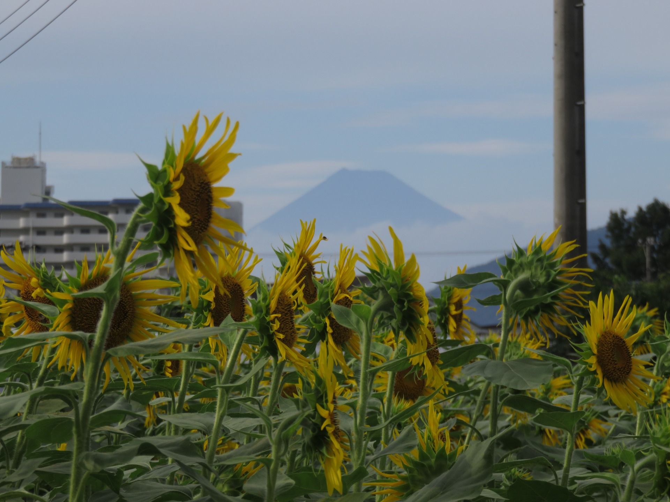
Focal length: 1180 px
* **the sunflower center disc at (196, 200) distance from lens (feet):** 5.3
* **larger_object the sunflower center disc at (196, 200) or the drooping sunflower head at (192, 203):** drooping sunflower head
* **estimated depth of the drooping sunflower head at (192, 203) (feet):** 5.3
